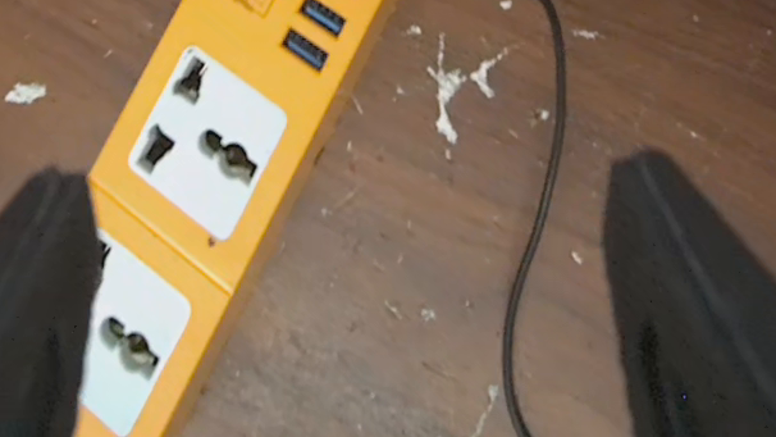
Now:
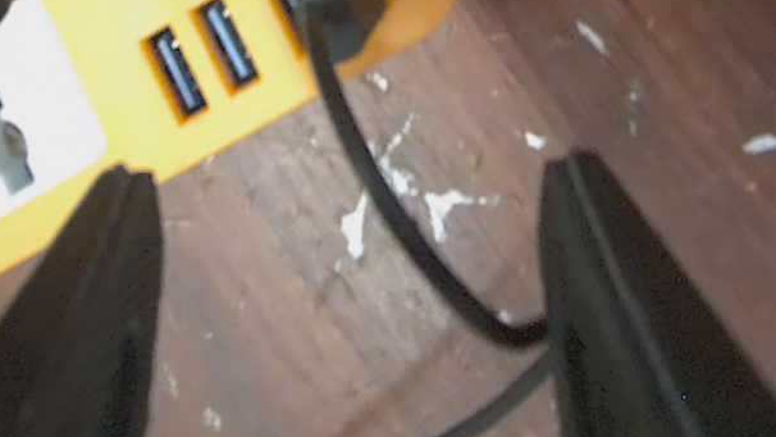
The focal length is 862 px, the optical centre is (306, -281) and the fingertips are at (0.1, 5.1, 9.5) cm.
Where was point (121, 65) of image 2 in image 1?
[275, 67]
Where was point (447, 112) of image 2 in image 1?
[456, 18]
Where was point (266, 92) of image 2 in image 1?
[354, 24]
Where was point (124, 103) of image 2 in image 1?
[285, 86]
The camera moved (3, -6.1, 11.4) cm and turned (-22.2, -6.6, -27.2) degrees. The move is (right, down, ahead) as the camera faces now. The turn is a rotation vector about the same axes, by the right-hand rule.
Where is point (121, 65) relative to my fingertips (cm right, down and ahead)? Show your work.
Same point in image 1: (275, 67)
Lens distortion: small
Corrected for the turn = (275, 67) rotated by (22.2, 6.6, 27.2) degrees = (301, -299)
Parallax in y = -299 - 65 = -364 px
Pixels from centre = -299 - (-281) = -18 px
Depth = (focal length * move down - pixels from centre * move ahead) / parallax = (862 * (-6.1) - (-18) * 11.4) / (-364) = (-5258.2 - (-205.2)) / (-364) = -5053 / (-364) = 13.9 cm
Right of the camera ~ -3.0 cm
Down from the camera ~ 5.2 cm
From the fingertips = (right, down, depth) - fingertips = (-3.0, 5.2, 13.9) - (0.1, 5.1, 9.5) = (-3.1, 0.1, 4.4) cm
Between the fingers? no
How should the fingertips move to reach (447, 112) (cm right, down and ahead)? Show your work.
Same point in image 1: (456, 18)
Lens distortion: small
Corrected for the turn = (456, 18) rotated by (22.2, 6.6, 27.2) degrees = (473, -258)
Parallax in y = -258 - 112 = -370 px
Pixels from centre = -258 - (-281) = 23 px
Depth = (focal length * move down - pixels from centre * move ahead) / parallax = (862 * (-6.1) - 23 * 11.4) / (-370) = (-5258.2 - 262.2) / (-370) = -5520.4 / (-370) = 14.9 cm
Right of the camera ~ 2.4 cm
Down from the camera ~ 6.3 cm
From the fingertips = (right, down, depth) - fingertips = (2.4, 6.3, 14.9) - (0.1, 5.1, 9.5) = (2.3, 1.2, 5.4) cm
Between the fingers? no
